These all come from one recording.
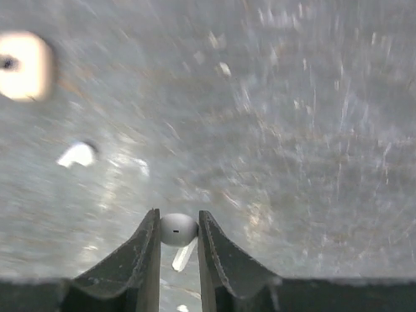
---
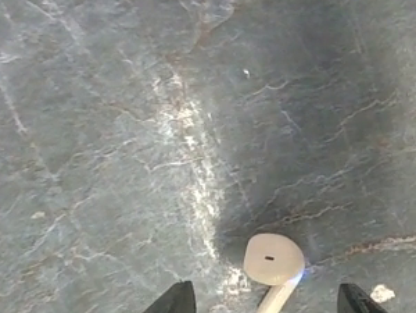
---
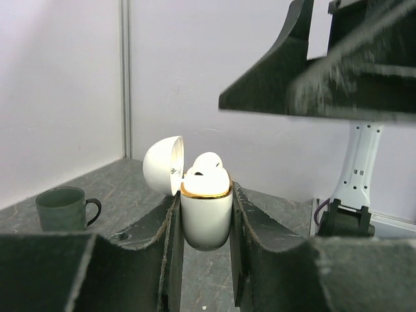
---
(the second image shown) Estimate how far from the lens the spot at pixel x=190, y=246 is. around 17.1cm
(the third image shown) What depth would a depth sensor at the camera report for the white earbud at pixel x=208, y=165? around 12.2cm
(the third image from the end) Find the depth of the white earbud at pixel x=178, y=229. around 13.0cm
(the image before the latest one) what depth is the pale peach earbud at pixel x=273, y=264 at around 16.0cm
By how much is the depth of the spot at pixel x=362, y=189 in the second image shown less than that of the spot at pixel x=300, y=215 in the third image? 56.0cm
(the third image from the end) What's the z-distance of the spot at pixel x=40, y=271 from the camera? around 27.6cm
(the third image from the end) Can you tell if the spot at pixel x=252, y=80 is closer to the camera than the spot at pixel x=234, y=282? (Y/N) N
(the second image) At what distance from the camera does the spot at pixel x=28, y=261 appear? around 18.6cm
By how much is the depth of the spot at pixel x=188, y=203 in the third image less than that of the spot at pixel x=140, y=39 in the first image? 17.4cm
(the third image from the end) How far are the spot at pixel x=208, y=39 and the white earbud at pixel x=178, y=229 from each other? around 19.1cm
